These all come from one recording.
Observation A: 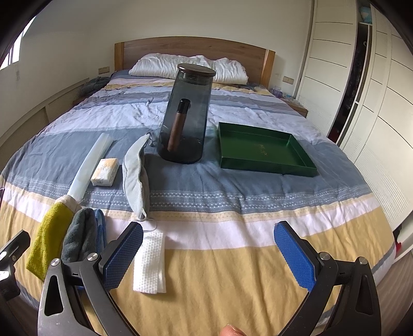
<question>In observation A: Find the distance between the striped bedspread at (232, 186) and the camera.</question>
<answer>14 inches</answer>
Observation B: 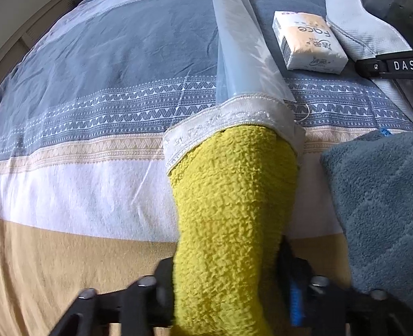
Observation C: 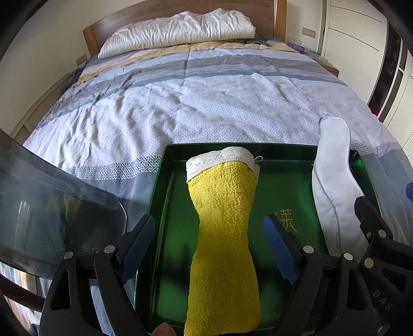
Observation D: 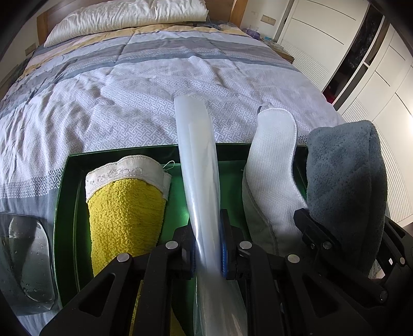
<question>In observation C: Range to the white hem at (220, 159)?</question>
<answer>6 inches</answer>
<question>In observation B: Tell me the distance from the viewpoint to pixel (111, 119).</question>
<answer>6 inches</answer>
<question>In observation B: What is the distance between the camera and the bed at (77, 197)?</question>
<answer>5 inches</answer>
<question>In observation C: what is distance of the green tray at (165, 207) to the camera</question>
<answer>7 inches</answer>
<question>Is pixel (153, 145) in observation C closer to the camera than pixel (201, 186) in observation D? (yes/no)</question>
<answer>no</answer>
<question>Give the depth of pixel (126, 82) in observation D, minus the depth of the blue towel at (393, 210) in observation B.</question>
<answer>7 inches</answer>
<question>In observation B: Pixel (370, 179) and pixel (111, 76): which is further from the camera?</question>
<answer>pixel (111, 76)</answer>
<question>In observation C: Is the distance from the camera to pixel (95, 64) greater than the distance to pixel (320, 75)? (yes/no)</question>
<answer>yes</answer>
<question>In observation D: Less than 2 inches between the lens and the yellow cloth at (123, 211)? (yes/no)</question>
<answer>no</answer>
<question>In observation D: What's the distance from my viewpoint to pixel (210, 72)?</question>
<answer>11 inches</answer>
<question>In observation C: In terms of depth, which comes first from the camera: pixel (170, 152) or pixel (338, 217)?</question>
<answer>pixel (338, 217)</answer>
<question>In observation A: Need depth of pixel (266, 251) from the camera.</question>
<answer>10 inches</answer>
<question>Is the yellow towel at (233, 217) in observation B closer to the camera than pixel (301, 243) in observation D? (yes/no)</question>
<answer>yes</answer>
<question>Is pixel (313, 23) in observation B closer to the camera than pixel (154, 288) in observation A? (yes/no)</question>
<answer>yes</answer>
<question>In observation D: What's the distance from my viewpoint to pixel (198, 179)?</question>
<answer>4 inches</answer>
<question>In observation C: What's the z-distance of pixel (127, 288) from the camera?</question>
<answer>5 inches</answer>
